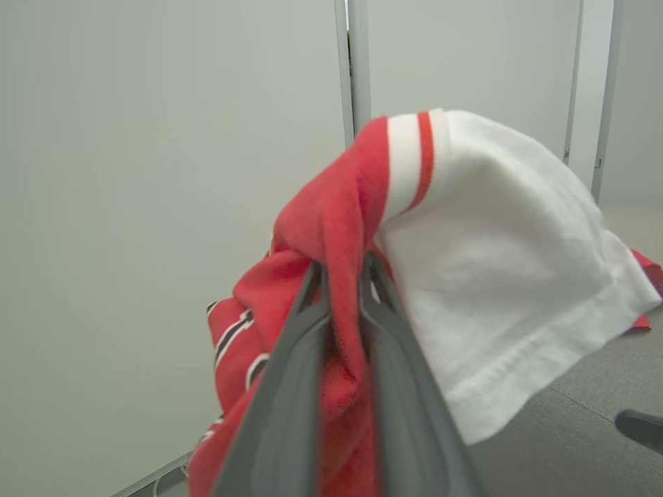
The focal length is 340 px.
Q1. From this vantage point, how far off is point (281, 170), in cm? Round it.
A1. 67cm

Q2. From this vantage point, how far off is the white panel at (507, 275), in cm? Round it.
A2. 10cm

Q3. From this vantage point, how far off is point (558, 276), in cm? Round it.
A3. 11cm

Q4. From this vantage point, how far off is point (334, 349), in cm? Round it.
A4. 8cm

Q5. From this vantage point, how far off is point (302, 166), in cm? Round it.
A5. 69cm

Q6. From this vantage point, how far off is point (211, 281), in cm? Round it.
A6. 65cm

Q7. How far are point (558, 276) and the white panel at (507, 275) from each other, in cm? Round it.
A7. 2cm

